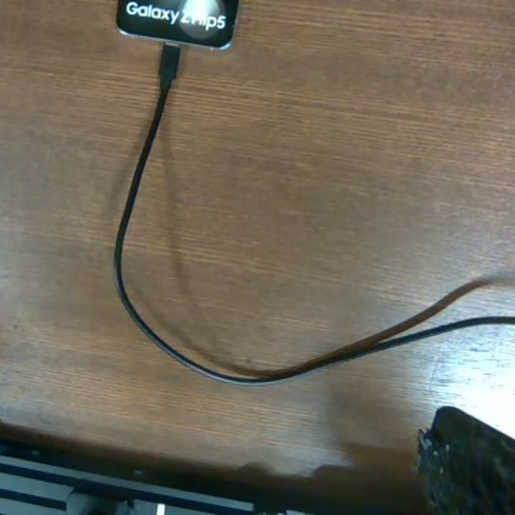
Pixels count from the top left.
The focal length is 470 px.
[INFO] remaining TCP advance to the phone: 23 cm
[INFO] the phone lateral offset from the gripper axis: Left 1 cm
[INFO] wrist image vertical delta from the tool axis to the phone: Up 8 cm
